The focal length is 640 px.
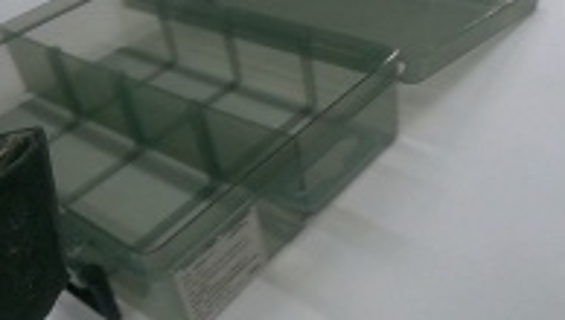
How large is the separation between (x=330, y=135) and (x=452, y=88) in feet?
0.312

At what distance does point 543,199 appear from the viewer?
225 mm

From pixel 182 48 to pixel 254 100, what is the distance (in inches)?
2.39

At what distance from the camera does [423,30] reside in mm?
334

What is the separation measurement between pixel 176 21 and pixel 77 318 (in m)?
0.173

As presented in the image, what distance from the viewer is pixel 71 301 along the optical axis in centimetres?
22.5

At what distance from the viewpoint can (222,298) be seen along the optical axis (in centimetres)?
20.8

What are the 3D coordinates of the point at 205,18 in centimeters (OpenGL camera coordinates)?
(-3.8, 7.1, -32.0)

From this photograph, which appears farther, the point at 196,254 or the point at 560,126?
the point at 560,126

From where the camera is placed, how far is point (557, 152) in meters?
0.244

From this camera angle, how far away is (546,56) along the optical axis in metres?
0.303

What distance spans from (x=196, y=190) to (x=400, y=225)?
84 mm

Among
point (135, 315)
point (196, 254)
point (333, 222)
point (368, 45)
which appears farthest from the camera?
point (368, 45)

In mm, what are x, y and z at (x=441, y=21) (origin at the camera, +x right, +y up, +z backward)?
(87, 75, -339)

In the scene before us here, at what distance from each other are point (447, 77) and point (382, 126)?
6.8 cm

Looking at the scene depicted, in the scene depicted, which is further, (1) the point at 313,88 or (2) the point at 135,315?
(1) the point at 313,88

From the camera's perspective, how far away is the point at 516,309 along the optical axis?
7.45 inches

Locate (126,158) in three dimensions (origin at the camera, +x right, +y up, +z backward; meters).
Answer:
(-0.069, 0.001, -0.288)

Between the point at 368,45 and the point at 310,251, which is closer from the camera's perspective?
the point at 310,251

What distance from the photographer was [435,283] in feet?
0.668

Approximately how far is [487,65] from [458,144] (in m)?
0.066

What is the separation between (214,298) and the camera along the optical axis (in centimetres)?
20.5

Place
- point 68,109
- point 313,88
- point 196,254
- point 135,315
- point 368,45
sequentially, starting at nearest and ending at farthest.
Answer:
point 196,254, point 135,315, point 368,45, point 313,88, point 68,109
